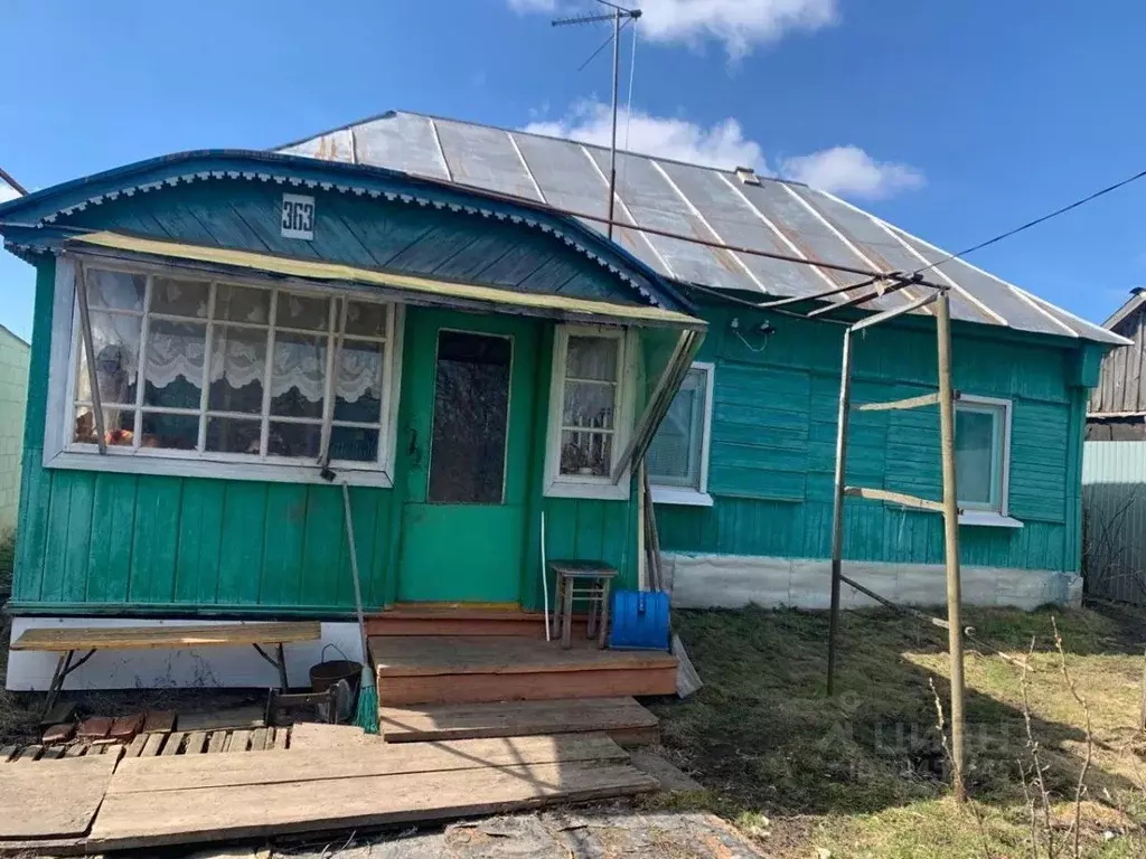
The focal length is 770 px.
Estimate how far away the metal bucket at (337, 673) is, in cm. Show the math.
Opposite edges: (309, 673), (361, 677)
Physical span ≈ 32.7 cm
Span in the image = sqrt((361 - 309)^2 + (677 - 673)^2) = 52 px
Distance = focal length * physical span / span in the image = 770 * 32.7 / 52 = 484.2 cm
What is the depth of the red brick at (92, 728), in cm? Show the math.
Opposite edges: (78, 728), (111, 728)
Physical span ≈ 17.4 cm
Span in the image = 111 - 78 = 33 px
Distance = focal length * physical span / span in the image = 770 * 17.4 / 33 = 406.0 cm
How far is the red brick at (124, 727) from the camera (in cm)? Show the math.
Opposite edges: (109, 731), (143, 725)
Physical span ≈ 18.3 cm
Span in the image = sqrt((143 - 109)^2 + (731 - 725)^2) = 35 px
Distance = focal length * physical span / span in the image = 770 * 18.3 / 35 = 402.6 cm
